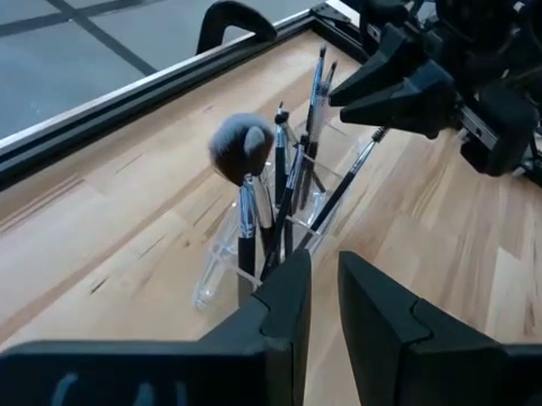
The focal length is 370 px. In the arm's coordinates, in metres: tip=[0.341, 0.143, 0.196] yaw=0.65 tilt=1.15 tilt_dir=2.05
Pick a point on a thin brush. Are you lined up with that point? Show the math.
Thin brush: at (331, 201)
Going straight down, the gripper lands: below the picture
Offset right in the picture ≈ 0.055 m
Offset up in the picture ≈ 0.142 m
Picture right, in the arm's axes = (cos(yaw), sin(yaw)) = (cos(0.65), sin(0.65)) = (0.796, 0.605)
Picture up, in the arm's axes = (-sin(yaw), cos(yaw)) = (-0.605, 0.796)
Move = offset right × picture right + offset up × picture up = 0.055 × (0.796, 0.605) + 0.142 × (-0.605, 0.796) = (-0.042, 0.146) m
Target = tip + move = (0.341, 0.143) + (-0.042, 0.146) = (0.299, 0.289) m
Length of the move = √((-0.042)² + 0.146²) = 0.152 m
Lined up (within 0.02 m)? 0.152 ≥ 0.02, so no
